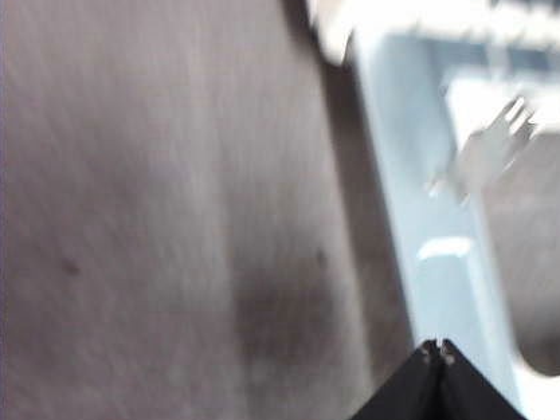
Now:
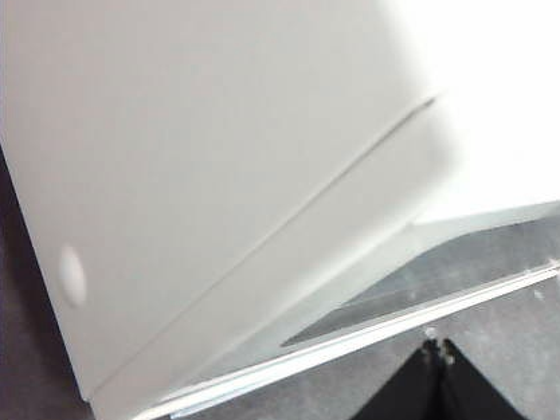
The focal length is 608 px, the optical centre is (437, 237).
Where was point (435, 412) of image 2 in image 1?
on the gripper
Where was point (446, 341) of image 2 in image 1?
on the gripper
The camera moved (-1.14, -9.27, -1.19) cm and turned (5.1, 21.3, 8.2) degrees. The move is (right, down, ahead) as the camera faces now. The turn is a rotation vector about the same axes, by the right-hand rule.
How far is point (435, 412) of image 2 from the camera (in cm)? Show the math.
Match in image 1: it moves with the camera, so can't triangulate
Depth ≈ 10.9 cm
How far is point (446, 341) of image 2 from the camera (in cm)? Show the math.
Match in image 1: it moves with the camera, so can't triangulate
Depth ≈ 12.8 cm
